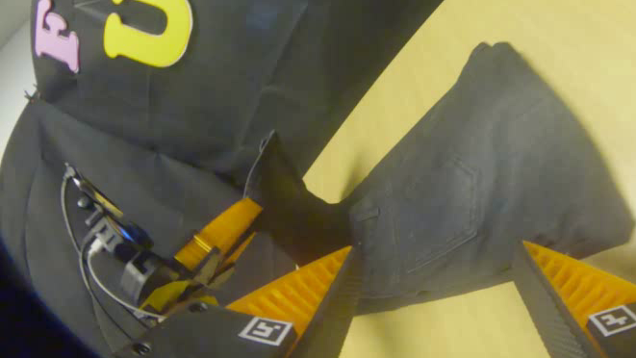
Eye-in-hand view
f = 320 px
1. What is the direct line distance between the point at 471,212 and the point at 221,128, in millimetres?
roughly 933 millimetres
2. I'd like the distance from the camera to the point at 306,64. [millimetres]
Roughly 780 millimetres.
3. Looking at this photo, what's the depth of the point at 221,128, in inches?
Around 40.1 inches.
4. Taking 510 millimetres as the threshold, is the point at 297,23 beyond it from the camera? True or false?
true
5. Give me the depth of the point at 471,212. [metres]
It's 0.237 metres away.
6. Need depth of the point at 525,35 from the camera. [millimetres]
It's roughly 243 millimetres from the lens.
